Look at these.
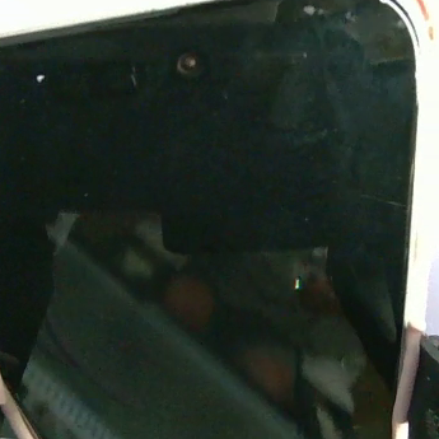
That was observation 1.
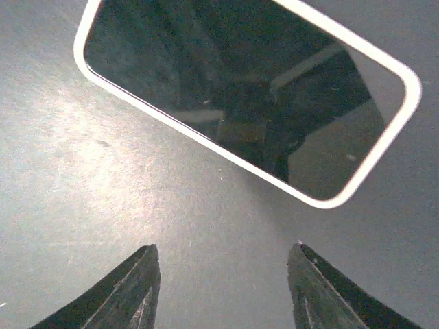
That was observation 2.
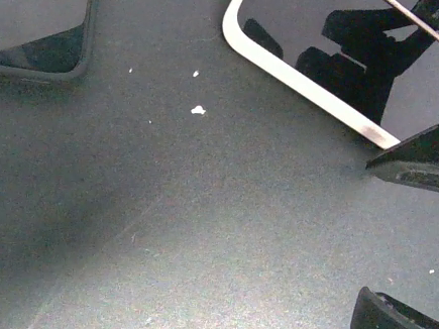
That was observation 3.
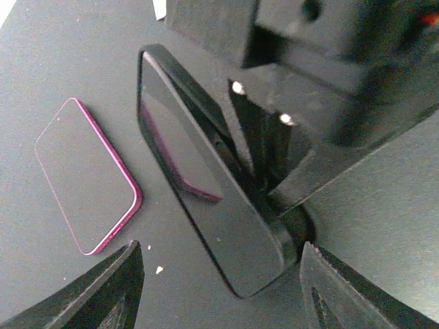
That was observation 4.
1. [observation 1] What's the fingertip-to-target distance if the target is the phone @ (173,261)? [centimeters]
2.6 centimeters
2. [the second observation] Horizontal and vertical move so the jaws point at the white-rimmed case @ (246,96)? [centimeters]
right 1.0 centimeters, up 4.5 centimeters
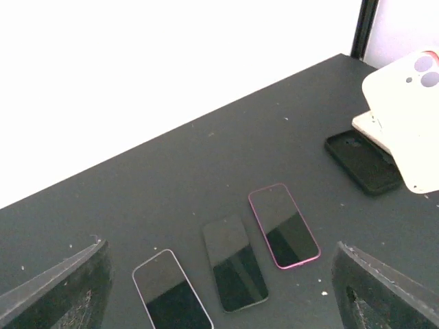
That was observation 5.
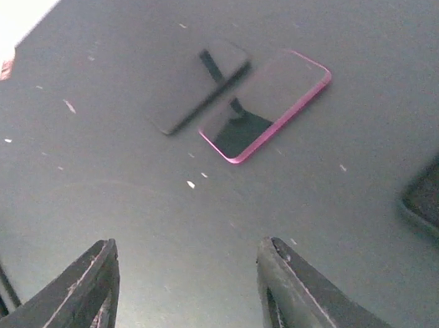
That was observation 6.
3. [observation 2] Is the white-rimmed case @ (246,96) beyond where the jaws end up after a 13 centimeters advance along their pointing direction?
no
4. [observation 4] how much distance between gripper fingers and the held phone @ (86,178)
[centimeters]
17.9 centimeters
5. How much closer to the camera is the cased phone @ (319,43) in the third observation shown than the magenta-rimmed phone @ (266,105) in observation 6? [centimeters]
16.5 centimeters
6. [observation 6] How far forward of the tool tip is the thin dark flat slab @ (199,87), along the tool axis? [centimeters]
34.5 centimeters
